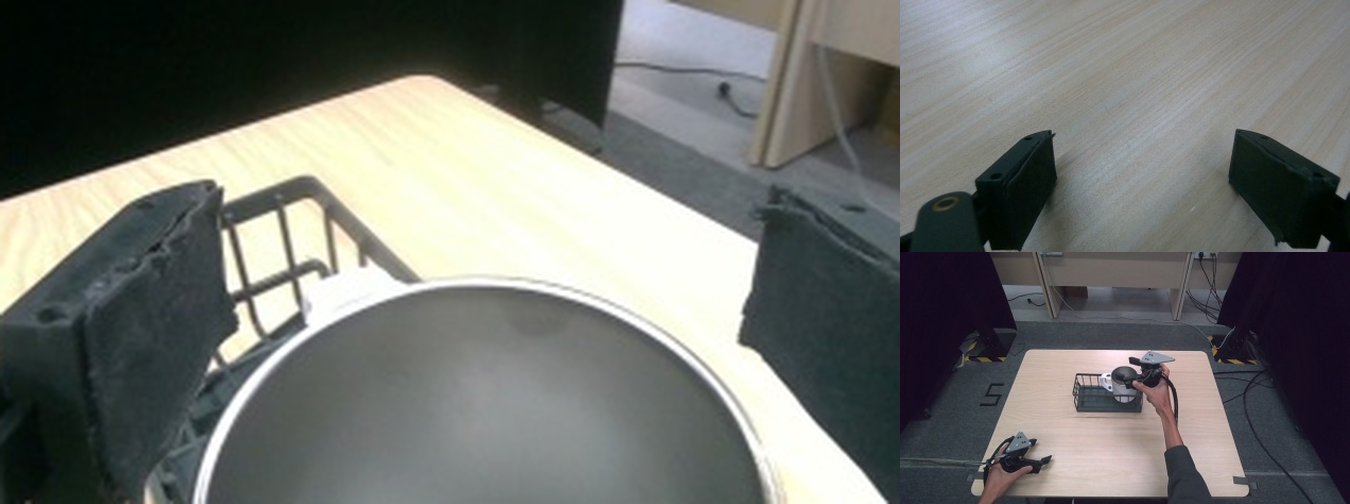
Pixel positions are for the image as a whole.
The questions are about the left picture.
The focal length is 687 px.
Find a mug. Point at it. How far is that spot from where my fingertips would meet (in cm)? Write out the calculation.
Where the fingertips would meet: pixel (478, 209), depth ≈ 11.2 cm
Mug: pixel (482, 420), depth ≈ 14.7 cm
Ahead = object depth − fingertip depth = 14.7 − 11.2 = 3.5 cm
Right of the fingertips ≈ 0.4 cm
Down from the fingertips ≈ 4.7 cm
Total distance = √(ahead² + right² + down²) = √(3.5² + 0.4² + 4.7²) = 5.9 cm
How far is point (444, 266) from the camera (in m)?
0.38
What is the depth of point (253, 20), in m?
0.95
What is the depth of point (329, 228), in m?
0.26
